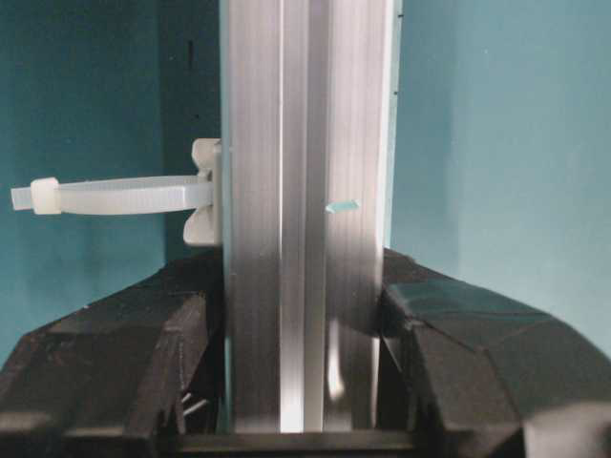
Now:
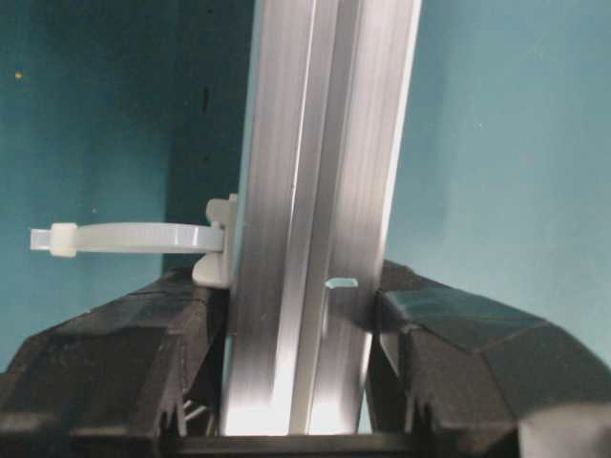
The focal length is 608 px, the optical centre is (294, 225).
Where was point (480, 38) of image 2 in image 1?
out of view
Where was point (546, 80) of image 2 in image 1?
out of view
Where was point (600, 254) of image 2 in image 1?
out of view
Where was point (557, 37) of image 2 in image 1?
out of view
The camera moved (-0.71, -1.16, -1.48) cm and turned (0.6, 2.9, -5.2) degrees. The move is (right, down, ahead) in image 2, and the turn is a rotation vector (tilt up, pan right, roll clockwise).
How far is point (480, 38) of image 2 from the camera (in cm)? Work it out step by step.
Same point in image 1: out of view, so can't triangulate
Depth ≈ 17.3 cm
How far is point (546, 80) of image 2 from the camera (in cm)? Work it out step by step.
Same point in image 1: out of view, so can't triangulate
Depth ≈ 17.7 cm
